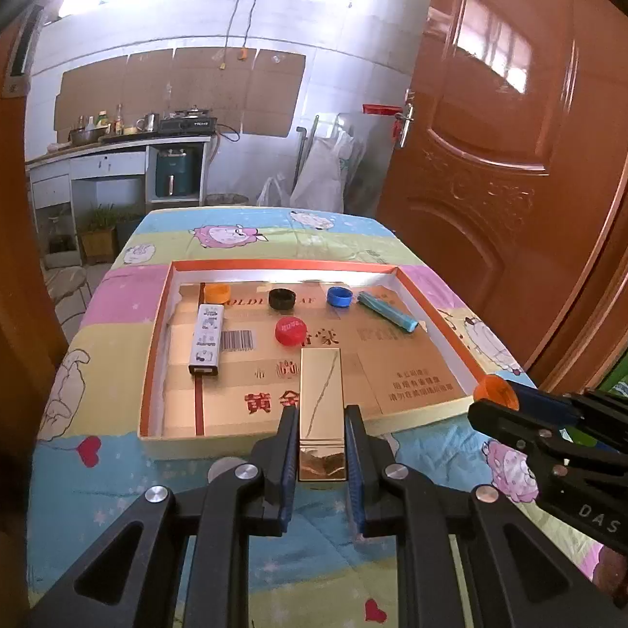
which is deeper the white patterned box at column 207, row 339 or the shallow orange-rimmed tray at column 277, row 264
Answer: The shallow orange-rimmed tray
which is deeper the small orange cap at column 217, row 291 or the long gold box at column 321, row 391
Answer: The small orange cap
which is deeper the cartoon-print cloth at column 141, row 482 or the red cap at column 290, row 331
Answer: The red cap
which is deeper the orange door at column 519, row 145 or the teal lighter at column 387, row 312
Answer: The orange door
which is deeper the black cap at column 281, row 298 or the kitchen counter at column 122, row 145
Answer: The kitchen counter
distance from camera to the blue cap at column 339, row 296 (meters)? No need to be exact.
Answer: Approximately 0.36 meters
